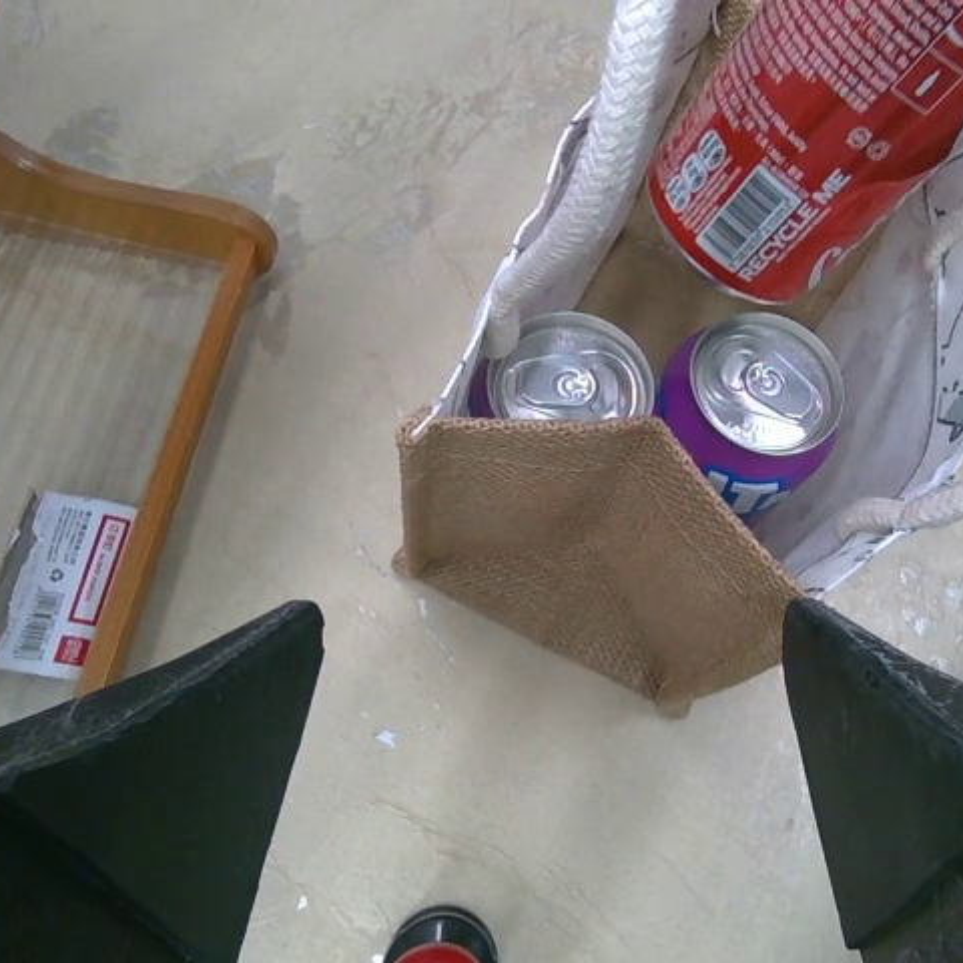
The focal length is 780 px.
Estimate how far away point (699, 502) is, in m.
0.207
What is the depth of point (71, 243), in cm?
36.6
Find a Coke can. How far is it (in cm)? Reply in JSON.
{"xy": [825, 121], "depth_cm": 18.9}
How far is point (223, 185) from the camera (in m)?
0.392
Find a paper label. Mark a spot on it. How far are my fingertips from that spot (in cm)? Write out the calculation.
Where the fingertips would meet: at (550, 619), depth: about 14.8 cm
Paper label: at (53, 582), depth: about 29.2 cm
Ahead = object depth - fingertip depth = 29.2 - 14.8 = 14.4 cm
Right of the fingertips: about -19.7 cm
Down from the fingertips: about 1.1 cm
Straight-line distance = sqrt(ahead^2 + right^2 + down^2) = sqrt(14.4^2 + (-19.7)^2 + 1.1^2) = 24.4 cm
